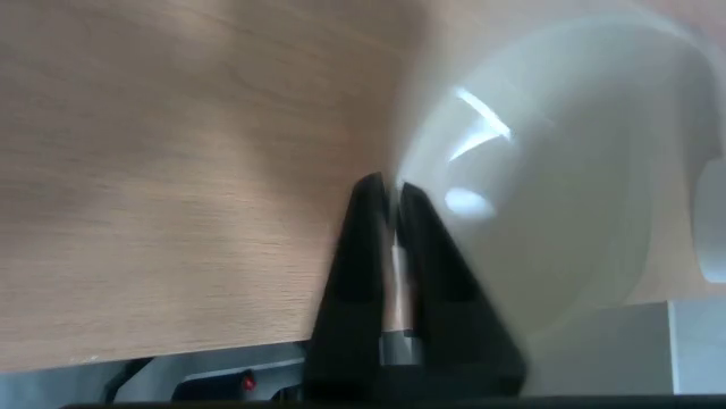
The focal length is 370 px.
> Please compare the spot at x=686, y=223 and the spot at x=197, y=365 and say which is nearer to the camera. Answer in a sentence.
The spot at x=686, y=223 is closest.
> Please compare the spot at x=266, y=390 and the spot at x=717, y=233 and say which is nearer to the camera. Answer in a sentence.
The spot at x=717, y=233 is closest.
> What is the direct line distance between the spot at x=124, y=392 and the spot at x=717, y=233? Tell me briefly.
roughly 952 millimetres
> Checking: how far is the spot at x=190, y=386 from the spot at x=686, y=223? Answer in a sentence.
The distance is about 854 millimetres.
